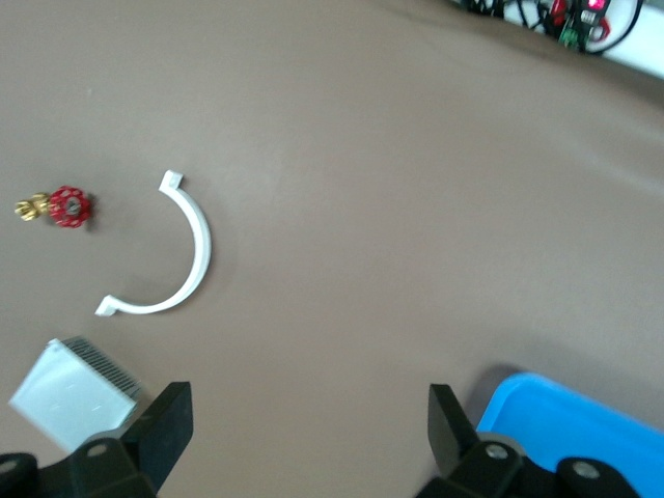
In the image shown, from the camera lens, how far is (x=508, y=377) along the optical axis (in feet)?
1.54

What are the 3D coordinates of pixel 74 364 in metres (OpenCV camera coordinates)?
(-0.314, 0.134, 0.479)

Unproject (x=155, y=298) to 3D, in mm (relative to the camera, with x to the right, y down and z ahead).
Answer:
(-229, 57, 509)

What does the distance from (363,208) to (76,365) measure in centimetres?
39.4

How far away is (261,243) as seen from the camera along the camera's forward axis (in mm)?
495

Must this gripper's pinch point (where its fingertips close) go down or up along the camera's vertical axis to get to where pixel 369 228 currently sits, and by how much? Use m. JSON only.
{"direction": "up", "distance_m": 0.092}

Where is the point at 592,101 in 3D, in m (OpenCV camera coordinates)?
(0.294, -0.174, 0.455)

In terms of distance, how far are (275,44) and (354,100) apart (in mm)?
121

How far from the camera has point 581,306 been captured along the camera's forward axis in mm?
459

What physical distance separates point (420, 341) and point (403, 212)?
0.16m

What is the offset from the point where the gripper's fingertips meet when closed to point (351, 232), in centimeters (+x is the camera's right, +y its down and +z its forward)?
(2.9, -8.7, 32.0)

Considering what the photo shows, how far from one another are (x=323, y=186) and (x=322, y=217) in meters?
0.04

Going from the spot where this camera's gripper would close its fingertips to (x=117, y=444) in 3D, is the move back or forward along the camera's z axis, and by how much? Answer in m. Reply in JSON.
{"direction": "back", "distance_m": 0.056}

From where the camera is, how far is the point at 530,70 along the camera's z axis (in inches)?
18.15

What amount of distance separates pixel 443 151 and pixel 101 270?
1.491 feet

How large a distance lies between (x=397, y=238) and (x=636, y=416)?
0.34 meters

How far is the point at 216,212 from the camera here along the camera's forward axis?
1.641 feet

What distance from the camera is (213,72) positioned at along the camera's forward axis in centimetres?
49.8

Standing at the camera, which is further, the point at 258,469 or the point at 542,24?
the point at 258,469

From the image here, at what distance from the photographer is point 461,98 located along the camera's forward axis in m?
0.47

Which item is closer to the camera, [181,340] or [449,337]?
[449,337]

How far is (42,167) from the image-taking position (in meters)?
0.52

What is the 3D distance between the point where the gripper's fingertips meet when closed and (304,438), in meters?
0.37

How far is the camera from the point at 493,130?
467 millimetres
